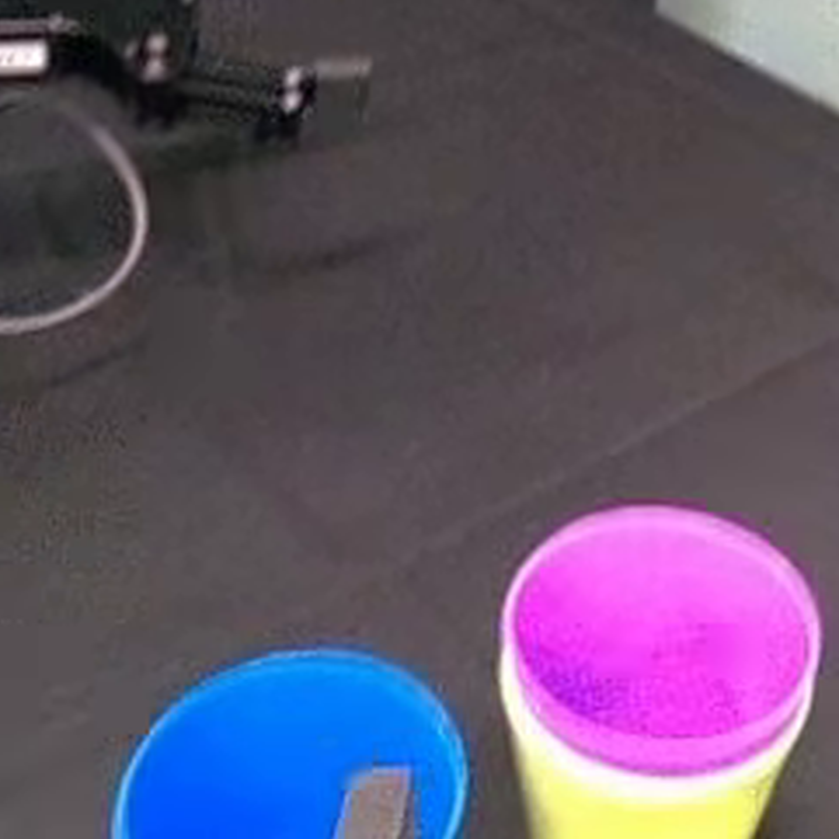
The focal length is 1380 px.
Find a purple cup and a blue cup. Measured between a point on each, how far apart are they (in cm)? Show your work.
Purple cup: at (659, 624), depth ~ 31.3 cm
Blue cup: at (234, 781), depth ~ 28.5 cm
Gap in the image plane ~ 9.4 cm
Depth gap = 31.3 - 28.5 = 2.8 cm
Total distance = sqrt(gap in the image plane**2 + depth gap**2) = sqrt(9.4**2 + 2.8**2) = 9.8 cm
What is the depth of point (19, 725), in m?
0.359
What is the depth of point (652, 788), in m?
0.257
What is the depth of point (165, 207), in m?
0.564
